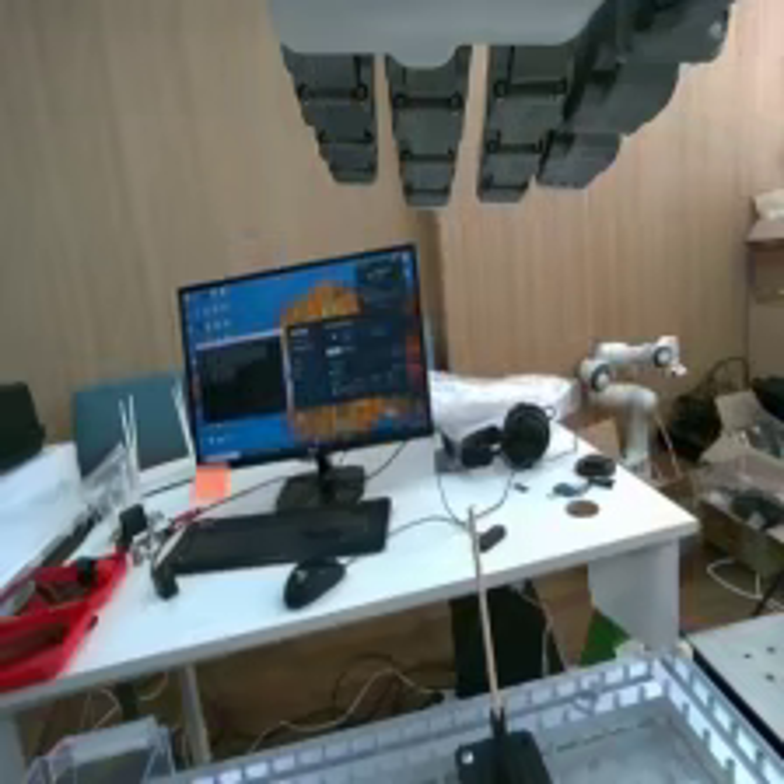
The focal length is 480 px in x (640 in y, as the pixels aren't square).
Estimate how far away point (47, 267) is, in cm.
257.6
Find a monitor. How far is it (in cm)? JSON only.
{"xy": [313, 362], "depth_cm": 106.7}
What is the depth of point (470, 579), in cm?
75.0
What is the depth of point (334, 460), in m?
1.25
